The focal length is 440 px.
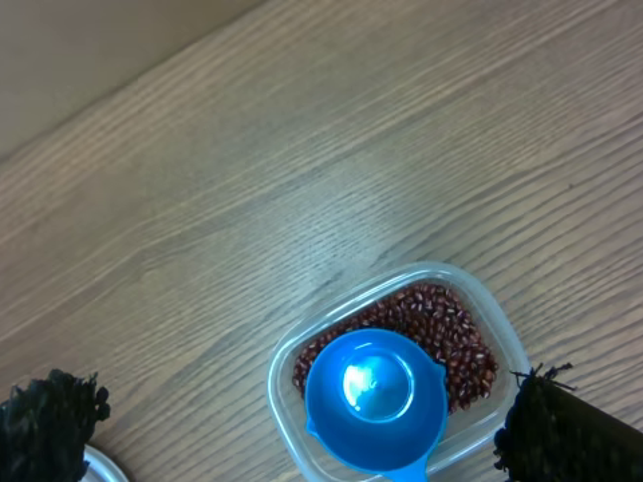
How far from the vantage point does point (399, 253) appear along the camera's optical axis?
0.358 meters

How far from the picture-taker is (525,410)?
93 mm

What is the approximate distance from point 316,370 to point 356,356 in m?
0.041

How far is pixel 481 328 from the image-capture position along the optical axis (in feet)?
0.965

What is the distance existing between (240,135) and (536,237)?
0.263m

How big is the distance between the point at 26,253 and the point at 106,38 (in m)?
0.212

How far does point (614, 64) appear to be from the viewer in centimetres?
35.9

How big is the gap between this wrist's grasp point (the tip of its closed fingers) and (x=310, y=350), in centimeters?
19.8

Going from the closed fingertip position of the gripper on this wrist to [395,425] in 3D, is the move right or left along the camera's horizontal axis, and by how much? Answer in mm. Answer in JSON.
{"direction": "right", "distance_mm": 53}

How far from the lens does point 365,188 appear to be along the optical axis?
1.210ft

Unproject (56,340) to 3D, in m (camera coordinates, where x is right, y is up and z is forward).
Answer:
(-0.239, -0.090, 0.381)

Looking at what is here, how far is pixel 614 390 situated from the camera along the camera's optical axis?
1.075 feet

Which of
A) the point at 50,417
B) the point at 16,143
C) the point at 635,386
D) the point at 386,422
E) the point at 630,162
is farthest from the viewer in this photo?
the point at 16,143

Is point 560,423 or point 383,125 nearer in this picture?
point 560,423

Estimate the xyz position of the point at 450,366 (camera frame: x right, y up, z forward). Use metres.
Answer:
(0.090, -0.087, 0.305)

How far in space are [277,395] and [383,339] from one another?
7.9 centimetres

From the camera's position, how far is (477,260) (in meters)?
0.350

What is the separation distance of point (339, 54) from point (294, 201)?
0.460 ft

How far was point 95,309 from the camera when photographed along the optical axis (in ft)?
1.249

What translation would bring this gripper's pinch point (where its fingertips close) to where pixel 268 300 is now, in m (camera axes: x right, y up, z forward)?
(-0.041, -0.016, 0.270)

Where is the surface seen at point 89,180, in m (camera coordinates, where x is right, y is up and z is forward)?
(-0.219, 0.058, 0.400)

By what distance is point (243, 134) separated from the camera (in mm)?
388

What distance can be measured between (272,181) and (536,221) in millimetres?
218

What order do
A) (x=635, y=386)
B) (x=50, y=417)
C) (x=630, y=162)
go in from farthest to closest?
(x=630, y=162), (x=635, y=386), (x=50, y=417)

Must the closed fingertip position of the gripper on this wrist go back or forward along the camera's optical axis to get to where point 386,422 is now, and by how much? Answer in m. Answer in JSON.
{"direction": "forward", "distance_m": 0.205}

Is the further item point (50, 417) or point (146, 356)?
point (146, 356)

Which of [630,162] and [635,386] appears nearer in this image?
[635,386]
